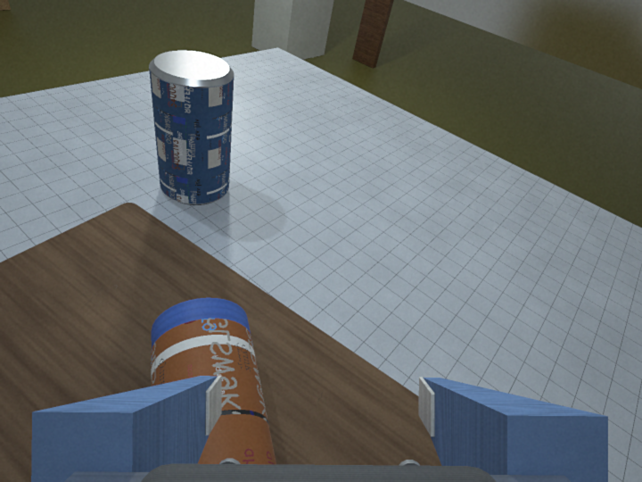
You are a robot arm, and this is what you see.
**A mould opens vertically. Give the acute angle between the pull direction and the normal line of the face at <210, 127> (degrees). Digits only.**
90

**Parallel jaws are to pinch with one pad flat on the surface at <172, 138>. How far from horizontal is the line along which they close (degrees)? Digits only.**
0

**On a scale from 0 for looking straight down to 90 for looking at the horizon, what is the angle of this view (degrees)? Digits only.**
49

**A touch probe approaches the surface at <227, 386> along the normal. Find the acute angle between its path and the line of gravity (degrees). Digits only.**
17

